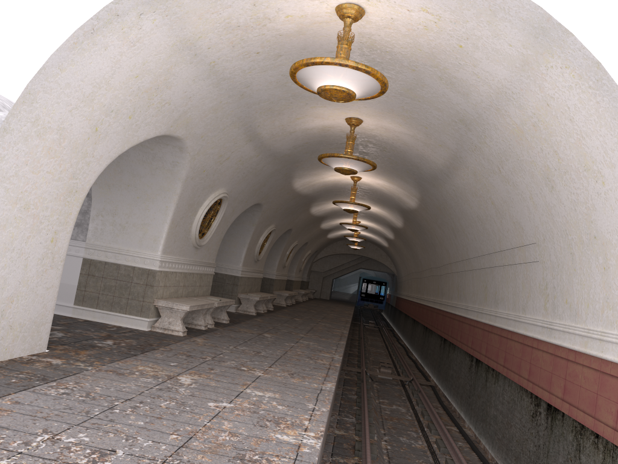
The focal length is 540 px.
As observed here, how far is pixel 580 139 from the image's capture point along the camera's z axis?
4.87 metres

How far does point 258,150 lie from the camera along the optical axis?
983 centimetres

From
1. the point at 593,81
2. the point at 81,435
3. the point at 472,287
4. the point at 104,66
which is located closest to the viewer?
the point at 81,435

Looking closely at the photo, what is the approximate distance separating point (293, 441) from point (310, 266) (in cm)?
2877

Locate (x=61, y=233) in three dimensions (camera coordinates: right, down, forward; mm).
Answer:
(-2664, 16, 5770)

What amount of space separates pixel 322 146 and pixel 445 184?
8.44 ft

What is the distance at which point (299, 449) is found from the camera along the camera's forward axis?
3969 mm

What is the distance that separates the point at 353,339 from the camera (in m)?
22.7

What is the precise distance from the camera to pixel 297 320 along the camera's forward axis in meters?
15.2

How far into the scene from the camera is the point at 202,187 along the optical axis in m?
9.26

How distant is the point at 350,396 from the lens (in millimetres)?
11137

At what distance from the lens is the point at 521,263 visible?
25.1 feet

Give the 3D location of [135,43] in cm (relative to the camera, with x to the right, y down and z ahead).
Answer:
(-164, -179, 507)

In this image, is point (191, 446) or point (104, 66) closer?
point (191, 446)

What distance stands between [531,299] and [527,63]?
3.58 meters

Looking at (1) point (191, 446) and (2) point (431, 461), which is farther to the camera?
(2) point (431, 461)

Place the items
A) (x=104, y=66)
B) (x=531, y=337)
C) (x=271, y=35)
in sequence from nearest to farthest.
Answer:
(x=104, y=66)
(x=271, y=35)
(x=531, y=337)

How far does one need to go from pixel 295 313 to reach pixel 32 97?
13989 millimetres

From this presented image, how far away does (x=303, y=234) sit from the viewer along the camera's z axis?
73.6 ft

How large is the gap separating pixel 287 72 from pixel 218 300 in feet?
17.3

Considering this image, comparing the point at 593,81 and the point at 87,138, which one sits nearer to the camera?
the point at 593,81

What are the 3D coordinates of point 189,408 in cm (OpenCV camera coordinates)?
(-103, 151, 458)

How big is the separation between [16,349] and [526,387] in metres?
6.05
